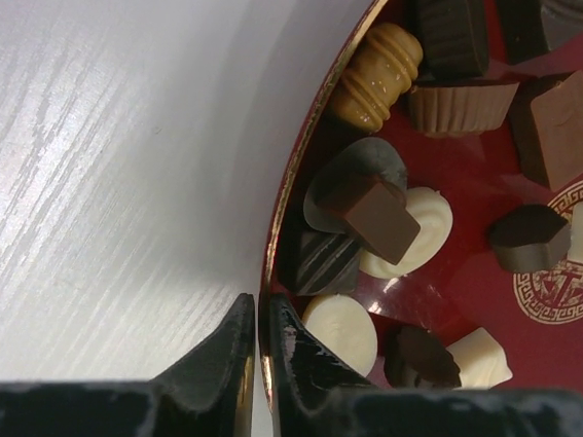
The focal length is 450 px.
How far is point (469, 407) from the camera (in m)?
0.033
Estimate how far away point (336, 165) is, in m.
0.130
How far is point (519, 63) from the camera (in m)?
0.150
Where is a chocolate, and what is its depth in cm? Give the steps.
Position in the image: (549, 111)
Edges: (543, 77), (564, 185)
Size in pixels = sqrt((564 - 543)**2 + (185 - 77)**2) = 110 px
True size ~ 3.8 cm
Distance = focal length * true size / size in pixels = 450 * 3.8 / 110 = 15.5 cm
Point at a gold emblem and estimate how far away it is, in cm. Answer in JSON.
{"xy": [560, 293], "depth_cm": 19.8}
